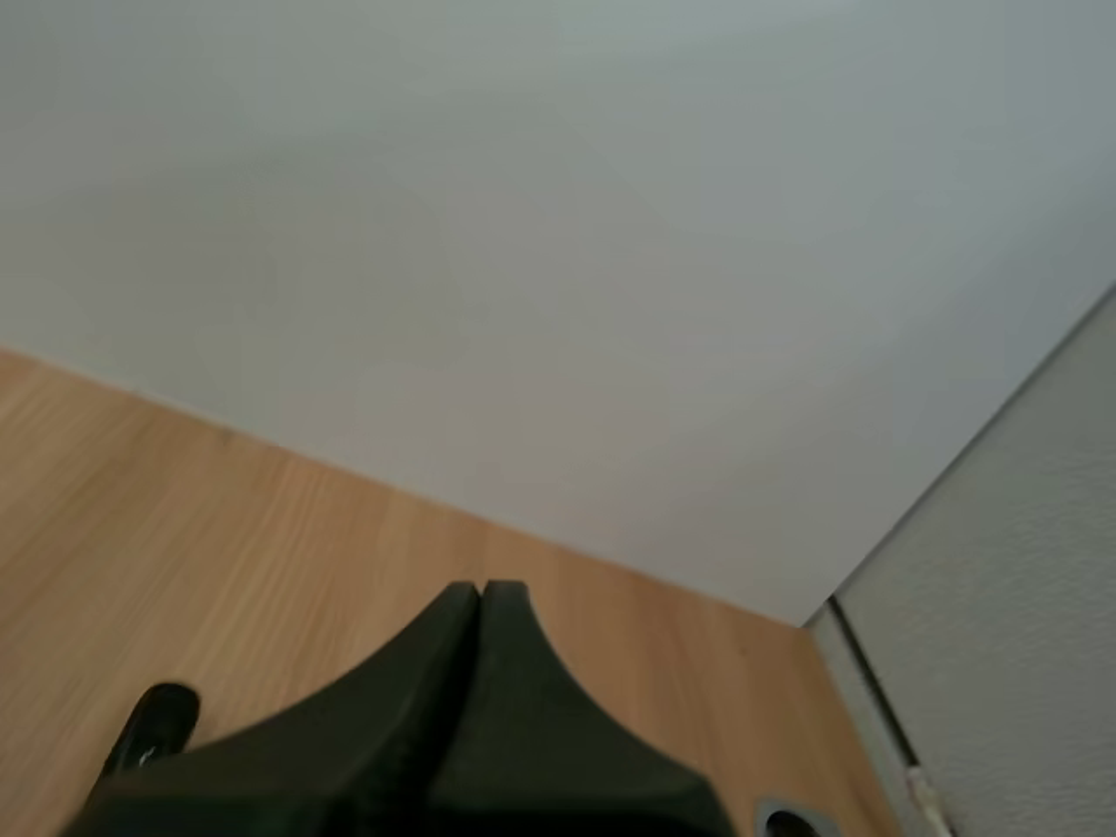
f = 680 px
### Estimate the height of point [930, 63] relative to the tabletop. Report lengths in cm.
Approx. 43 cm.

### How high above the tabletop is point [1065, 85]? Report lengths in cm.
Approx. 45 cm.

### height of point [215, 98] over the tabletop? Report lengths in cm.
Approx. 23 cm.

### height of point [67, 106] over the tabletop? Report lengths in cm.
Approx. 19 cm.

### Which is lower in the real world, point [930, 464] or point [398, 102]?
Point [930, 464].

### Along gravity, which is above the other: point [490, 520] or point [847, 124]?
Point [847, 124].

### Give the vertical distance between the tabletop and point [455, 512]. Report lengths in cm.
Approx. 0 cm.

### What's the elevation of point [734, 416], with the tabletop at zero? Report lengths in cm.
Approx. 17 cm.

